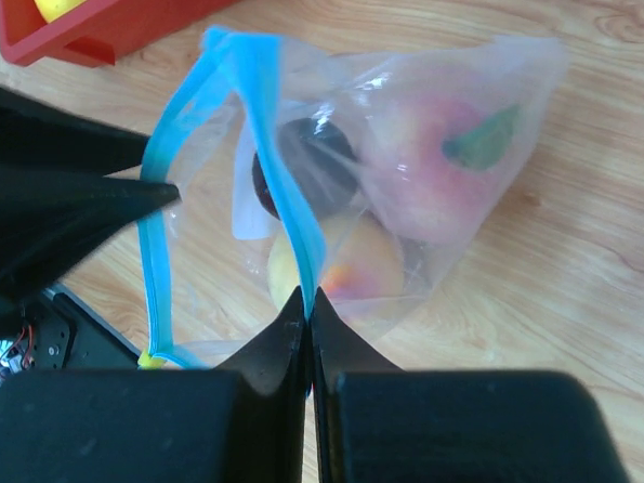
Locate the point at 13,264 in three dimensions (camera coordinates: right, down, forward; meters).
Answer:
(-0.114, 0.009, 0.150)

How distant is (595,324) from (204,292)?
279 millimetres

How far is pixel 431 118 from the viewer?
225 mm

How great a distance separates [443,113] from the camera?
22.6 cm

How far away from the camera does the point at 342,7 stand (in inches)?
11.22

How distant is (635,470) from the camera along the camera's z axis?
223 millimetres

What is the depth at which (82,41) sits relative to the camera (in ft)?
1.121

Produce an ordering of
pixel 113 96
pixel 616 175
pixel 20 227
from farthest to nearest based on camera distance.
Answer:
pixel 113 96 > pixel 616 175 > pixel 20 227

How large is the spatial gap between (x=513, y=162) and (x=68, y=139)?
8.68 inches

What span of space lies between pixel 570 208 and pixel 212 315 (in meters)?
0.271

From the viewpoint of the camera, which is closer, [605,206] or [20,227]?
[20,227]

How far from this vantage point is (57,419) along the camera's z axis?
3.1cm

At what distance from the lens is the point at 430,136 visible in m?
0.222

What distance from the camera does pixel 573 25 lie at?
225mm

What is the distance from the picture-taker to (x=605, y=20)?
8.60 inches

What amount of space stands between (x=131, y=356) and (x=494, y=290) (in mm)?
335

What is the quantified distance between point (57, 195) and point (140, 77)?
0.284 meters

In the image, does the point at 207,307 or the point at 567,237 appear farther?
the point at 207,307

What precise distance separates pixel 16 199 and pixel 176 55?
27.2 centimetres

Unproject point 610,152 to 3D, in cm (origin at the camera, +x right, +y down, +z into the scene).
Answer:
(15.1, -4.7, 22.0)

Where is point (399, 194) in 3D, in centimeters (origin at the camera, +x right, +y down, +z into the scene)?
(4.2, -2.5, 22.7)

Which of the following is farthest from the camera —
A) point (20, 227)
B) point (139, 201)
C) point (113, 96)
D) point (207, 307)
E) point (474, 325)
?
point (113, 96)

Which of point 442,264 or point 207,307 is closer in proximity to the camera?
point 442,264
